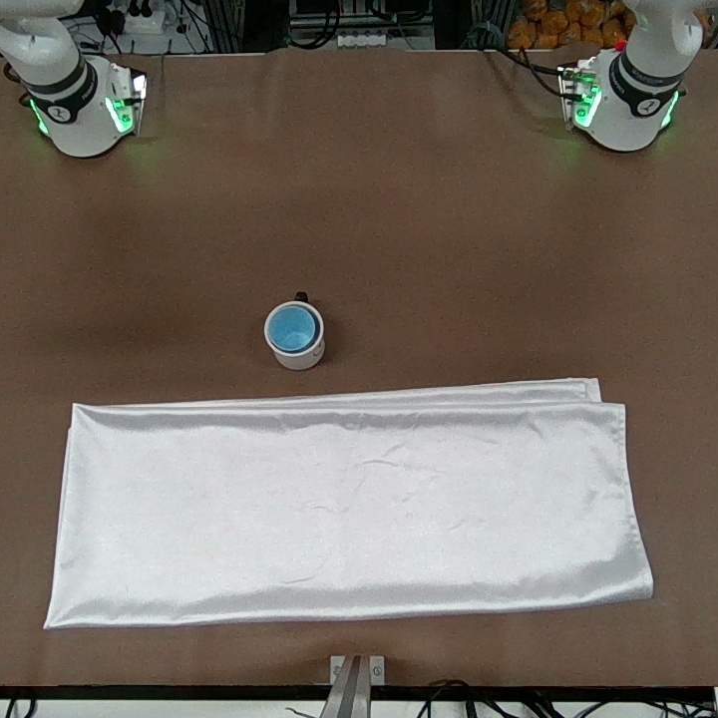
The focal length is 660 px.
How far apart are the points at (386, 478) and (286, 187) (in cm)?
57.2
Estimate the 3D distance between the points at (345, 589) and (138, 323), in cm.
57.6
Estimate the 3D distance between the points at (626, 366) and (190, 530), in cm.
76.6
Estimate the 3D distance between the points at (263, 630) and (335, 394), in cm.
38.1
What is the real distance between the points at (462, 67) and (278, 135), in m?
0.402
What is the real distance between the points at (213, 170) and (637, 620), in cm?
106.3
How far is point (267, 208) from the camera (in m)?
1.232
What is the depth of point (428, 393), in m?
1.093
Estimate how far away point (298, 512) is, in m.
1.035
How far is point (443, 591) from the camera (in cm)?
98.7
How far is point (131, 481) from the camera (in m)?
1.061
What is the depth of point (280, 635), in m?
0.976
